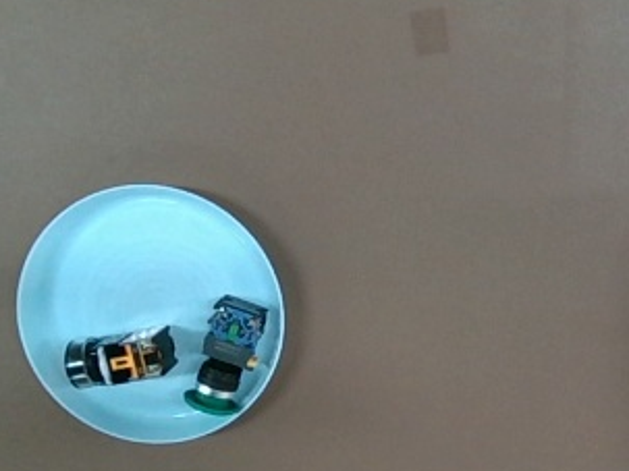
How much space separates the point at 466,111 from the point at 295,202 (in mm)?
133

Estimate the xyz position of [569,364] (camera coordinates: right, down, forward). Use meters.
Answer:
(0.184, 0.093, 0.558)

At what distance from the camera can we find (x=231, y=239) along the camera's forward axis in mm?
576

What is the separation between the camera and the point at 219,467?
0.60 meters

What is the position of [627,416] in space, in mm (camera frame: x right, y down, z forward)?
(229, 132, 557)

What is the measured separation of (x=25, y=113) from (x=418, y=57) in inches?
10.64

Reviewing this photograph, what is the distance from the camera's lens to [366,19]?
0.55 metres

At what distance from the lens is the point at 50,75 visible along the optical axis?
1.909ft

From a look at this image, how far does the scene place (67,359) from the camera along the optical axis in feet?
1.89

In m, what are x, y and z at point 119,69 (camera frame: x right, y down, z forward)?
(-0.129, -0.111, 0.575)

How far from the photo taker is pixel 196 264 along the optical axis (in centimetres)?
58.4

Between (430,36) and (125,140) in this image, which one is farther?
(125,140)

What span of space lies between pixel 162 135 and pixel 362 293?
6.87 inches

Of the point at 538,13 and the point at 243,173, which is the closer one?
the point at 538,13

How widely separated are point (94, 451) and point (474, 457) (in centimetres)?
28.0

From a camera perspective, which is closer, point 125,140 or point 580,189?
point 580,189

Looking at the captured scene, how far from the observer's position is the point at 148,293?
59.2 cm

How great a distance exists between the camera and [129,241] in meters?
0.59

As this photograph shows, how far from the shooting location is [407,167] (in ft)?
1.82

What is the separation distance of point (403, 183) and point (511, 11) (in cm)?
13.6

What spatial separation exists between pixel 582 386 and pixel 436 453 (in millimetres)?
117
